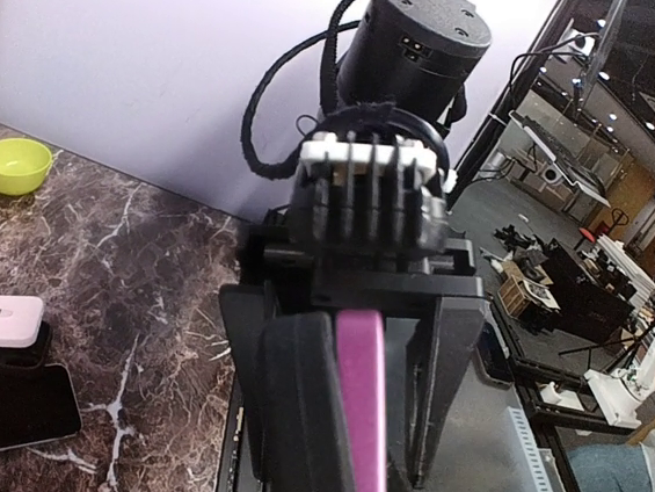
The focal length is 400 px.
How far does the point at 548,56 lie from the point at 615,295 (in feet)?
10.18

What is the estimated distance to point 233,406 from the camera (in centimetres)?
39.4

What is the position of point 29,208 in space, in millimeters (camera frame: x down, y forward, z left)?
(-55, 455, 423)

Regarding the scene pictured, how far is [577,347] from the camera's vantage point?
9.118 feet

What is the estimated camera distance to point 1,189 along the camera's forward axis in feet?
1.39

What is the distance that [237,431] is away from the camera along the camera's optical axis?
36.7 centimetres

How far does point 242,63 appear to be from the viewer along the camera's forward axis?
62.0 centimetres

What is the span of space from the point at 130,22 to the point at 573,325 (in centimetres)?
349.3

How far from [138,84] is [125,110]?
0.187 ft

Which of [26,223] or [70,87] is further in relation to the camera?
[70,87]

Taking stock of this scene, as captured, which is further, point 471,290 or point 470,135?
point 470,135

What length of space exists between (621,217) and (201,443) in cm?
537.2

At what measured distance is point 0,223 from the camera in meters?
0.41

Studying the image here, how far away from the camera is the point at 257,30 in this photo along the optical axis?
59.2 centimetres

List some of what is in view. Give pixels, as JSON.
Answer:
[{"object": "thin magenta phone case", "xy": [361, 435]}]

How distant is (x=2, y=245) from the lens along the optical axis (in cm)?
38.6

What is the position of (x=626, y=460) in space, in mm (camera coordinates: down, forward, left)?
(465, 609, -653)
